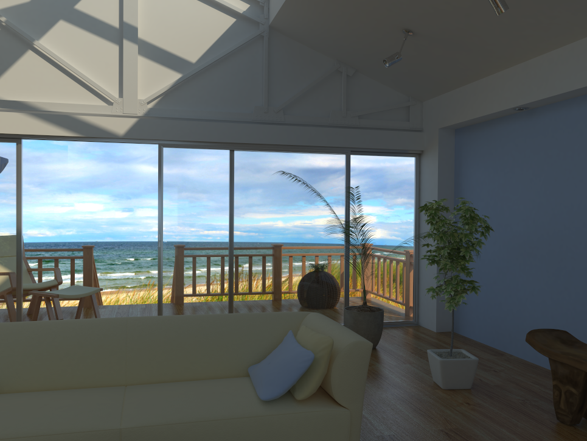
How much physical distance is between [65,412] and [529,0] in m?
3.78

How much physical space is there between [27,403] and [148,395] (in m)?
0.56

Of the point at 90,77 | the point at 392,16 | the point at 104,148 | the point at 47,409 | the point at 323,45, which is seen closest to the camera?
the point at 47,409

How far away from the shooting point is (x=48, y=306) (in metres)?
5.57

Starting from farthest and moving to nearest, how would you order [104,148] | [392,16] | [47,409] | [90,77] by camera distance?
1. [104,148]
2. [90,77]
3. [392,16]
4. [47,409]

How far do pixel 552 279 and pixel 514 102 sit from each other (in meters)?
1.52

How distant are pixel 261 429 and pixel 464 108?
3.97 metres

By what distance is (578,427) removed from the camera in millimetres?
3275

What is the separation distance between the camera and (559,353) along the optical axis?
11.0 ft

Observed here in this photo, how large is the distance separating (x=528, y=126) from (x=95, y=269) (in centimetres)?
598

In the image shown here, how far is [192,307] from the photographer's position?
5547mm

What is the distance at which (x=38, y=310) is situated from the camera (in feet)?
18.7

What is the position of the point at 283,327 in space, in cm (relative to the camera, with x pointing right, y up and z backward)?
(-6, -65, -330)

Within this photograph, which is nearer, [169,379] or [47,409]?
[47,409]

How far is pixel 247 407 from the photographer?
258 centimetres

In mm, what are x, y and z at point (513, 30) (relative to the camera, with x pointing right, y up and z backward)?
(1674, 1444, -4134)

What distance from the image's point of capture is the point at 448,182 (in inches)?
231

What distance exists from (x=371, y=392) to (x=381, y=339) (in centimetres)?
166

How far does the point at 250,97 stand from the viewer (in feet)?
18.7

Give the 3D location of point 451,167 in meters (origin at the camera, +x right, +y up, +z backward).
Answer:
(1.72, 0.57, -5.88)

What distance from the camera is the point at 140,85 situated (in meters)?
5.40

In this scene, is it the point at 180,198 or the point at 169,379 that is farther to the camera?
the point at 180,198

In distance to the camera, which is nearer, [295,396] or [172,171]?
[295,396]
